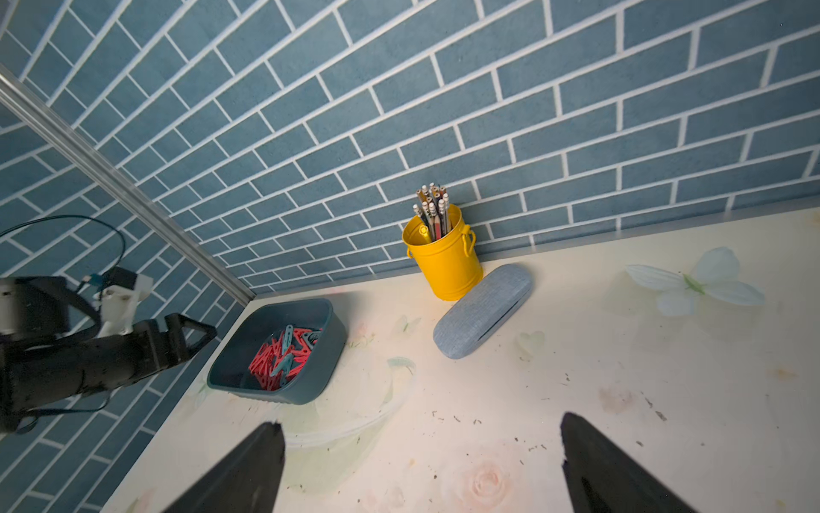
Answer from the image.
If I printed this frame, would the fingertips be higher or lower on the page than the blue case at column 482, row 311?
Lower
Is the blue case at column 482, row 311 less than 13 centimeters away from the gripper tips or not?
Nope
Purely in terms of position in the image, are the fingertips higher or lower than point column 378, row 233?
Lower
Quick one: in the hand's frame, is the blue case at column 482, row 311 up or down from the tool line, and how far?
13.9 centimeters down
